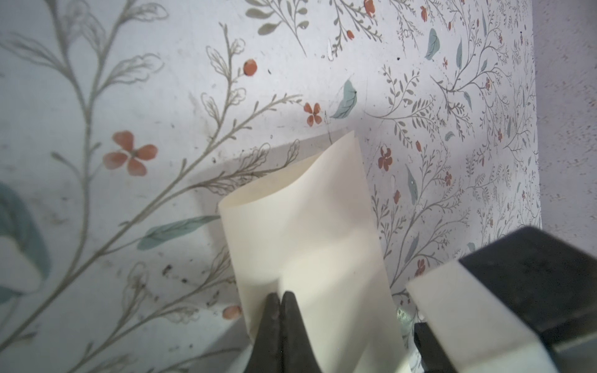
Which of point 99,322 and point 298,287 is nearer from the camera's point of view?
point 99,322

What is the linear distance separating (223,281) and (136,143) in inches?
2.30

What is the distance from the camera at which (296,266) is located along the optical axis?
0.339 ft

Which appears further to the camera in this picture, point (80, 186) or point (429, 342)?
point (429, 342)

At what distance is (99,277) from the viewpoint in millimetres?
66

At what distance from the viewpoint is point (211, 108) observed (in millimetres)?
84

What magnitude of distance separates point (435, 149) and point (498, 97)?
20.9cm

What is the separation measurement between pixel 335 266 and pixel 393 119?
107 millimetres

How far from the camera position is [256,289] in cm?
9.2

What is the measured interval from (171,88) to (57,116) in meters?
0.033

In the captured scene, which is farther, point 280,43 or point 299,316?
point 280,43

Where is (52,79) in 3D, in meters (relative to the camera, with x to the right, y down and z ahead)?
(-0.066, -0.029, 0.060)

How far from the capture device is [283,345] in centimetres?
7.1

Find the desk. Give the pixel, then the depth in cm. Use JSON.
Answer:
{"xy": [129, 96], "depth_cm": 7.0}

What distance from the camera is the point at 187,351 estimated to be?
0.260ft

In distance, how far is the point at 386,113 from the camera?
14.7 centimetres

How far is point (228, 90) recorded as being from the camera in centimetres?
8.7

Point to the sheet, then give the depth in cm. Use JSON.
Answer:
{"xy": [307, 246], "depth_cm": 10.7}

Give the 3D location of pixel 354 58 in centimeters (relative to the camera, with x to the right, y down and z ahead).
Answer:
(4.5, -7.3, 12.9)
